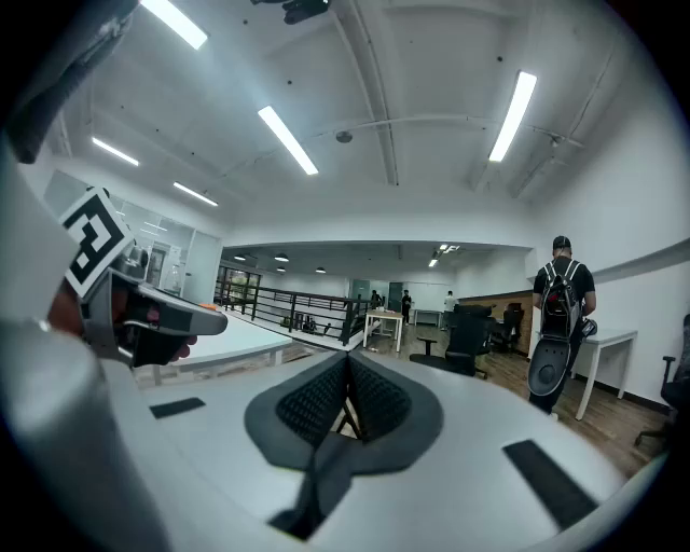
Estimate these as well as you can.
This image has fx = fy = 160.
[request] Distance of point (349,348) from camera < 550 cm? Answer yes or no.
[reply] yes
